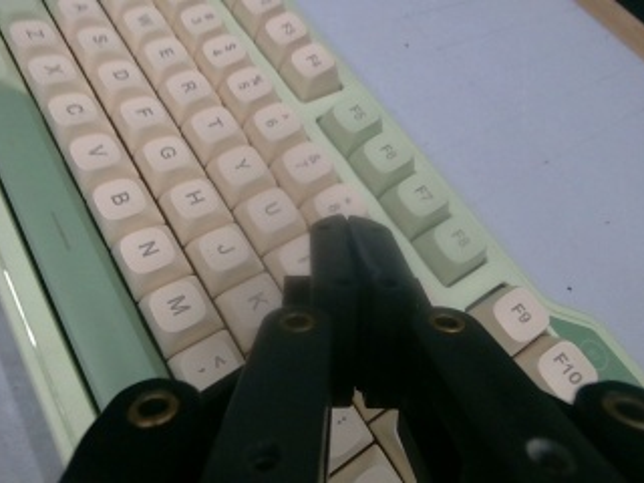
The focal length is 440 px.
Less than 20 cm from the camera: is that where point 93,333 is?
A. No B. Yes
B. Yes
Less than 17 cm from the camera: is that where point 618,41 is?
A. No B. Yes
A. No
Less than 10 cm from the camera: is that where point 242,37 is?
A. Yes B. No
B. No
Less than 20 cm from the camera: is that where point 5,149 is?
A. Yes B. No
A. Yes
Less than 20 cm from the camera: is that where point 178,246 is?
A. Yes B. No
A. Yes
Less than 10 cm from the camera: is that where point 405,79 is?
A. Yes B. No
B. No
